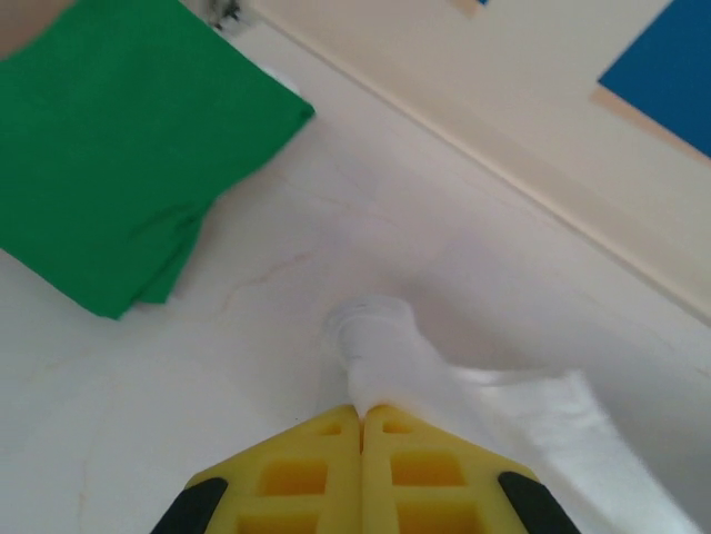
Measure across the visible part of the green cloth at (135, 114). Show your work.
Physical span ≈ 19.8 cm
Edges: (19, 259), (207, 25)
Span in pixels = √((207 - 19)² + (259 - 25)²) = 300 px
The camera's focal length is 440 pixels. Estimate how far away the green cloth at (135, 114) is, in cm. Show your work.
Distance from the camera = focal length × physical span / span in pixels = 440 × 19.8 / 300 = 29.0 cm
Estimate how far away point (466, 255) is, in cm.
41.6
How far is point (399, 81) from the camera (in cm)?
48.8
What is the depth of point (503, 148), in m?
0.486
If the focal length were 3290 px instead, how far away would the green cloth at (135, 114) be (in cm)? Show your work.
Distance from the camera = focal length × physical span / span in pixels = 3290 × 19.8 / 300 = 217.1 cm
